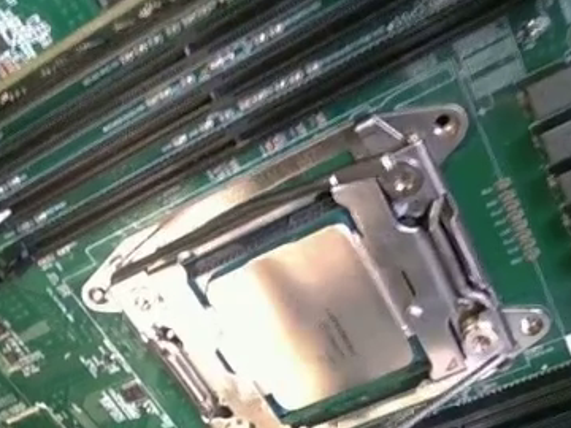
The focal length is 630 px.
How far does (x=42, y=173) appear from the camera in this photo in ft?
0.483

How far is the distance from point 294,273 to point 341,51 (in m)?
0.049

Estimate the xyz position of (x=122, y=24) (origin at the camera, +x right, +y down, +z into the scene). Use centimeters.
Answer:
(-3.3, -3.9, 13.4)

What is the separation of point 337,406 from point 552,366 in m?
0.057

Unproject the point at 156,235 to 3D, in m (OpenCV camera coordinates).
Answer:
(-0.031, 0.005, 0.151)

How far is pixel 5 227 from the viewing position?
0.148 meters

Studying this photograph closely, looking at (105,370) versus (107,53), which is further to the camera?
(105,370)

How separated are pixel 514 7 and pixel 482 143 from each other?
28mm

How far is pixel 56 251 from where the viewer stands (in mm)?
156

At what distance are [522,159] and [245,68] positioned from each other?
0.208ft

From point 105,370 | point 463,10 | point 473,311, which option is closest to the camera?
point 463,10

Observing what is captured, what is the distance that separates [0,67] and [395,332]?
0.106 meters

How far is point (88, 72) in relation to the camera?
138mm

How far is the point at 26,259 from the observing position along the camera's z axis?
150 millimetres

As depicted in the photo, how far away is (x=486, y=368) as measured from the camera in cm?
15.3

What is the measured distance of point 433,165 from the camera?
137 mm

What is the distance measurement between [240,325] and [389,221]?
0.145 feet

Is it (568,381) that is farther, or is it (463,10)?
(568,381)

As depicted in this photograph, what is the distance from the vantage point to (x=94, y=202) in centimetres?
14.8

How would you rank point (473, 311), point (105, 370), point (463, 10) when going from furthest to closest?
point (105, 370) → point (473, 311) → point (463, 10)

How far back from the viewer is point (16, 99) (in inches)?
5.52

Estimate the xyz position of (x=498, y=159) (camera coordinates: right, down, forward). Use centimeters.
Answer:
(4.7, -1.2, 13.9)

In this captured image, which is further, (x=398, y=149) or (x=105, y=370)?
(x=105, y=370)
